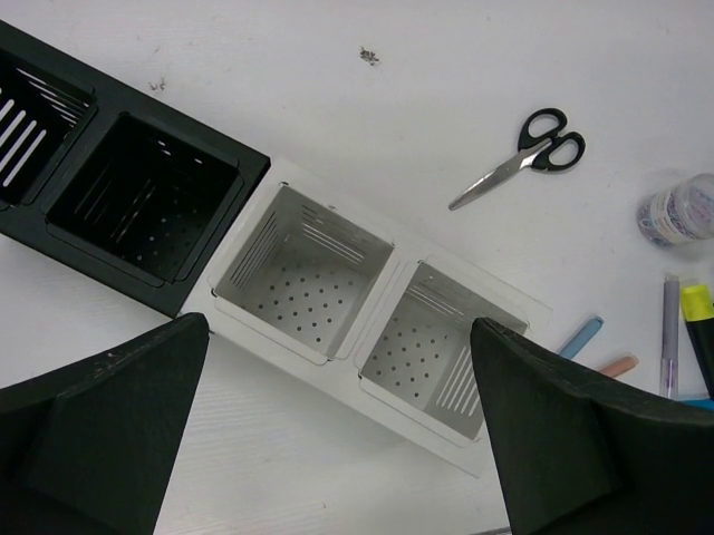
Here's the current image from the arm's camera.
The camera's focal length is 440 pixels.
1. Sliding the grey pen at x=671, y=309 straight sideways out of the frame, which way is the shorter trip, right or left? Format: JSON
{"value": "right"}
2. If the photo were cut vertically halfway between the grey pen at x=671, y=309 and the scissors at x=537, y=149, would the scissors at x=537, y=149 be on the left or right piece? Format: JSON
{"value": "left"}
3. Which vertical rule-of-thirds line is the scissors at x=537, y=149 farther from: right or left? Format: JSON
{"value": "left"}
